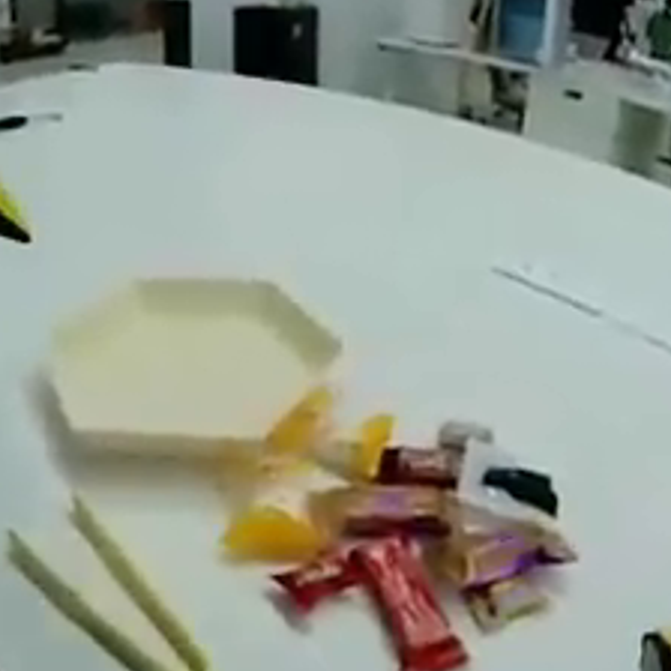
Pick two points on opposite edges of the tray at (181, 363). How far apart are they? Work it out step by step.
True size ≈ 20.7 cm
Edges: (49, 366), (328, 366)
Apparent size = 328 - 49 = 279 px
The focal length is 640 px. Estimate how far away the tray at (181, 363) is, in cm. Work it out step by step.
Distance from the camera = focal length × true size / apparent size = 640 × 20.7 / 279 = 47.5 cm
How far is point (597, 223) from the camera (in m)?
0.779
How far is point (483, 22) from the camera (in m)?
2.411
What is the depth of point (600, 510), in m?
0.360
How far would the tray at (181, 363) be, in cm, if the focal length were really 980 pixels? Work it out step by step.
Distance from the camera = focal length × true size / apparent size = 980 × 20.7 / 279 = 72.7 cm
